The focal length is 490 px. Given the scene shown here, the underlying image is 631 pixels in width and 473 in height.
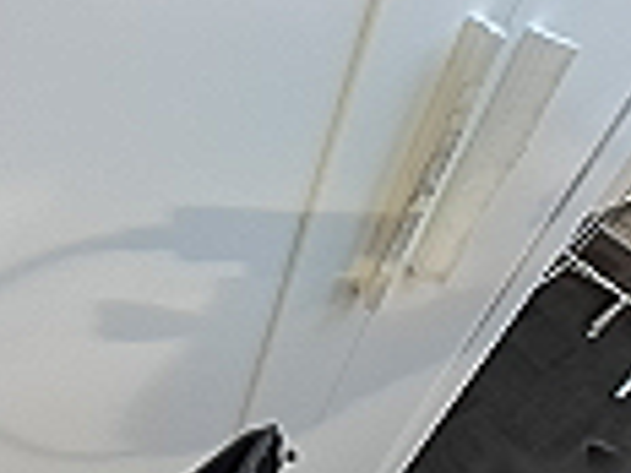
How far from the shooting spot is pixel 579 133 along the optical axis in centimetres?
47.0

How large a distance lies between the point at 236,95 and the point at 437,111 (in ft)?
0.429

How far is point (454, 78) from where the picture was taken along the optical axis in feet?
0.921

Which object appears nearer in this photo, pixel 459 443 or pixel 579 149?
pixel 579 149

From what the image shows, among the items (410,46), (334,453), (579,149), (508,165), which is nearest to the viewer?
(410,46)

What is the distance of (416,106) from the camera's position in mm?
295

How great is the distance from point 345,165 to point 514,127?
0.126 m

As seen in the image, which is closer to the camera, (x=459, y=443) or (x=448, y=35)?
(x=448, y=35)

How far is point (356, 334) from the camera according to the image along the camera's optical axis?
469 millimetres

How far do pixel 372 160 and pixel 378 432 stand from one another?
0.586 m

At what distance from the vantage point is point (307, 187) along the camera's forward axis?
11.47 inches

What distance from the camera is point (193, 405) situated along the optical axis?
387mm

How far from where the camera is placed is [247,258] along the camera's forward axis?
0.306 m

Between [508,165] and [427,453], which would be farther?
[427,453]

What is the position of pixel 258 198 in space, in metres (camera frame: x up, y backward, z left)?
(0.021, -0.277, 0.032)

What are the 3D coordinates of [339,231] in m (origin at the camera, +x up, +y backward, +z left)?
(0.004, -0.337, -0.017)

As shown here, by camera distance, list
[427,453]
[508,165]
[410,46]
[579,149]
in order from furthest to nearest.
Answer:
1. [427,453]
2. [579,149]
3. [508,165]
4. [410,46]

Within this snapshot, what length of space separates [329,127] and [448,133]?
7.4 cm

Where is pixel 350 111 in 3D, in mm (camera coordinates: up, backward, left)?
(69, -269, -20)

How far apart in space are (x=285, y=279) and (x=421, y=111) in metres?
0.144

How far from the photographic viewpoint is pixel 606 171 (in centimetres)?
58.6

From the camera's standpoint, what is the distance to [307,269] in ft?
1.140

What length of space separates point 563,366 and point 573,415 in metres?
0.211
